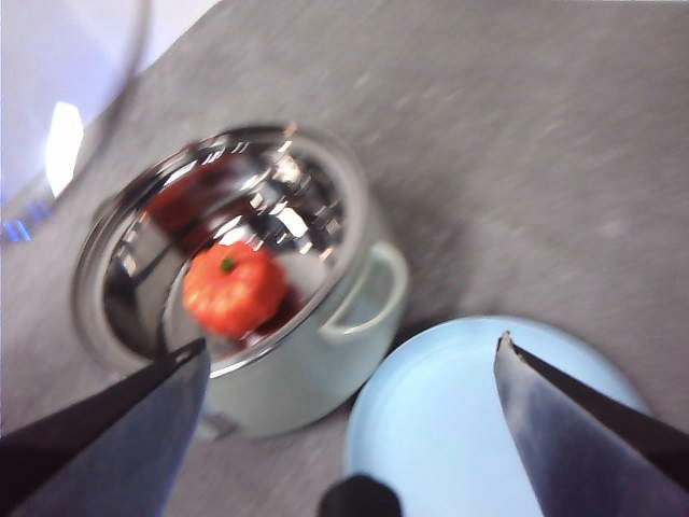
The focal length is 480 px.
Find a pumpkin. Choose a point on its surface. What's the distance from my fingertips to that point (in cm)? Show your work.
Where the fingertips would meet: pixel (352, 350), depth ≈ 13.4 cm
Pumpkin: pixel (231, 292), depth ≈ 36.2 cm
Forward = object depth − fingertip depth = 36.2 − 13.4 = 22.8 cm
Right of the fingertips ≈ -9.0 cm
Down from the fingertips ≈ 0.1 cm
Straight-line distance = √(forward² + right² + down²) = √(22.8² + (-9.0)² + 0.1²) = 24.5 cm
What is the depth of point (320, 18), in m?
0.76
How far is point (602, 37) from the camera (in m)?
0.55
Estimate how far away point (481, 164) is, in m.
0.50
